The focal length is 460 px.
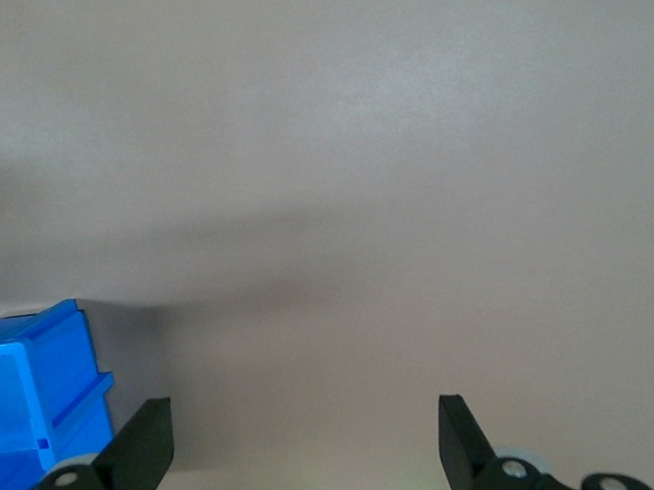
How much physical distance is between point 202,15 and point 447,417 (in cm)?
56.7

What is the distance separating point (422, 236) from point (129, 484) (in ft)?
1.712

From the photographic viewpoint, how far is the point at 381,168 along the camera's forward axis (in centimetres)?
58.7

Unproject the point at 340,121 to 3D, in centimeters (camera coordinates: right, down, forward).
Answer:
(1.7, -15.8, 57.6)

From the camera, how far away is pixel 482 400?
0.653 m

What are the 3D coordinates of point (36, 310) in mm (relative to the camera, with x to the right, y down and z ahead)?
(-409, 92, 643)

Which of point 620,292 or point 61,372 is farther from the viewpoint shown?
point 620,292

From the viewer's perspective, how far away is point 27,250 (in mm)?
624

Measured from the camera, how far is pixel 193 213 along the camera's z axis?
607 millimetres

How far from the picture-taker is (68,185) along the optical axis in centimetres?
60.3

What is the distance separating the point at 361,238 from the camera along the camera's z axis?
1.995ft

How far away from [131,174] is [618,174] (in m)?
0.637

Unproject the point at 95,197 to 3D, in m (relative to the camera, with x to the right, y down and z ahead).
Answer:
(-0.308, -0.063, 0.606)

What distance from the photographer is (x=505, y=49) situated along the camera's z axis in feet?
1.809

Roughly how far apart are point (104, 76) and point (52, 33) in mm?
80

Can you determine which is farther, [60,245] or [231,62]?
[60,245]

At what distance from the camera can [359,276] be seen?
0.619 metres

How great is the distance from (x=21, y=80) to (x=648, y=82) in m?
0.792

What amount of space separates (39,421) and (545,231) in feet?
2.148

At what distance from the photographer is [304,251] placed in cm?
61.4

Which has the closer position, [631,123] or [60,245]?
[631,123]
